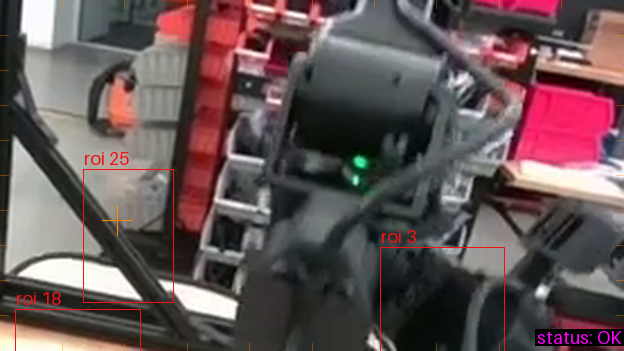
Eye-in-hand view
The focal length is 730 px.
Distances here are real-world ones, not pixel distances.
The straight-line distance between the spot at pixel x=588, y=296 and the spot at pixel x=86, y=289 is 2.28 metres.
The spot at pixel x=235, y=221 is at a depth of 2.56 metres.
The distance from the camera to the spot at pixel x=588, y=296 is 2.69 metres.
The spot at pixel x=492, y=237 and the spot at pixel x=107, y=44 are 2.68 metres apart.
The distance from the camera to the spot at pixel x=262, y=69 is 2.39 metres.
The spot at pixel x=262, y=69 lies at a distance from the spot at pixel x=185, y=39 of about 0.37 metres.
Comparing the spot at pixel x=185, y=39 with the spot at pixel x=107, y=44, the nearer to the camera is the spot at pixel x=185, y=39.
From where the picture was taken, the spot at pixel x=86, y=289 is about 0.78 metres away.
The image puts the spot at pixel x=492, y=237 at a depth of 3.86 metres.
